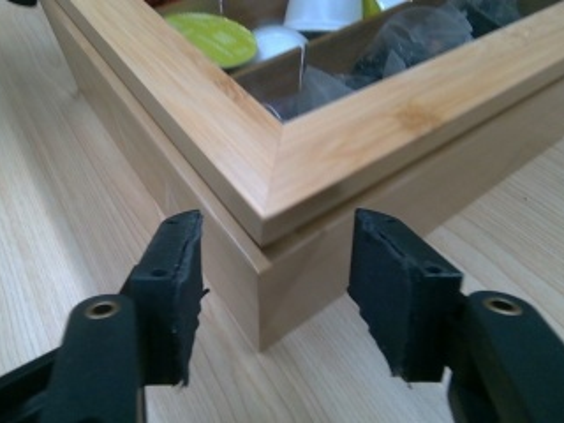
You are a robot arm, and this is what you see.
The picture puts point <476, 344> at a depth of 6.5 centimeters.
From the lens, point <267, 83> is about 16.9 centimeters away.
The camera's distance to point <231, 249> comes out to 11.9 centimeters.
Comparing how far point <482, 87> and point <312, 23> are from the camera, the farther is point <312, 23>.
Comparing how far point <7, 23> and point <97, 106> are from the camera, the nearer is point <97, 106>.
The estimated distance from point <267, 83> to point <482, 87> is 8.3 centimeters.
